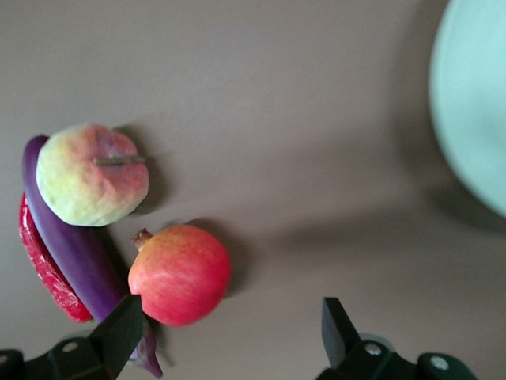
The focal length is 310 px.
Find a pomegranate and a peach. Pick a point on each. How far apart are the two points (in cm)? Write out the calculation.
Pomegranate: at (179, 274), depth: about 21.4 cm
Peach: at (92, 175), depth: about 20.9 cm
Offset in the image plane: about 9.1 cm
Depth offset = 21.4 - 20.9 = 0.5 cm
Total distance = sqrt(offset in the image plane^2 + depth offset^2) = sqrt(9.1^2 + 0.5^2) = 9.1 cm
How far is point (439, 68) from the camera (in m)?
0.200
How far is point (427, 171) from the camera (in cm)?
23.5
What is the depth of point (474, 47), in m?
0.206
